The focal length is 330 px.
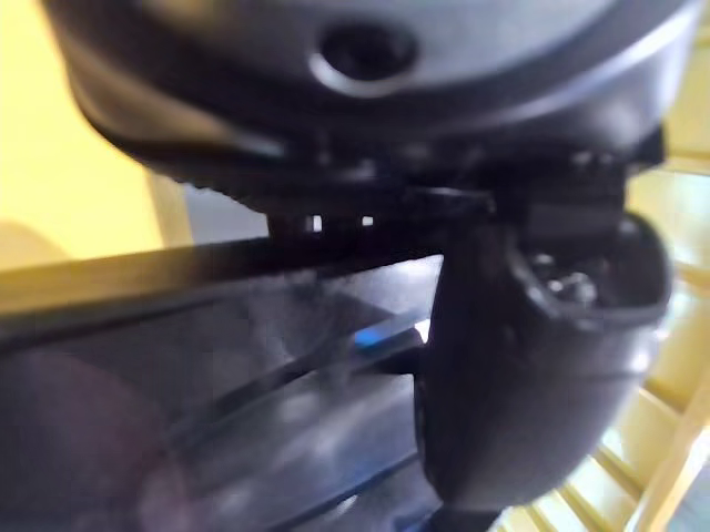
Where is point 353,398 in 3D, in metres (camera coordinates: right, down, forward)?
(-0.005, 0.033, 0.096)

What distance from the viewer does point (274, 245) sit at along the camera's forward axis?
8.5 cm

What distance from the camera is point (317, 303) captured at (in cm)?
7.9

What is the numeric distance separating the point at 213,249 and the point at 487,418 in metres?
0.073

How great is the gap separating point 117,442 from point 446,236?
80mm

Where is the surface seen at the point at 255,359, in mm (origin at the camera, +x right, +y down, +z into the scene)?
(-27, 17, 79)

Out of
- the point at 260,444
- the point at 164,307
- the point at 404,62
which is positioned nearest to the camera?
the point at 404,62

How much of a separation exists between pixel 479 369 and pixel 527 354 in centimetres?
1.1

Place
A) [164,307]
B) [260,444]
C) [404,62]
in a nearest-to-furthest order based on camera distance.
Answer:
[404,62]
[164,307]
[260,444]

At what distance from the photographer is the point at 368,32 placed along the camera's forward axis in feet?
0.130

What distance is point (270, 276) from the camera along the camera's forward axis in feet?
0.230

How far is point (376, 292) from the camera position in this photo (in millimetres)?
86

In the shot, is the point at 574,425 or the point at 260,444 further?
the point at 260,444

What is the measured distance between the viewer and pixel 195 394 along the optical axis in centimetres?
7.4

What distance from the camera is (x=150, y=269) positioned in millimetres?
71

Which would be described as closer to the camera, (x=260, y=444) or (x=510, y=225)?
(x=510, y=225)

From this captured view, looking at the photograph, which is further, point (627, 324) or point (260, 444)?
point (260, 444)

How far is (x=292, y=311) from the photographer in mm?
77

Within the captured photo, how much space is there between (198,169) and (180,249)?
0.114 feet

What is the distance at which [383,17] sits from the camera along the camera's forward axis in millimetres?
38

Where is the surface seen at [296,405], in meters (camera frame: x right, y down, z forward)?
(-0.020, 0.032, 0.089)

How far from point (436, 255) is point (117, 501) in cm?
9.2

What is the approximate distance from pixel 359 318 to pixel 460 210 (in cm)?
4.0
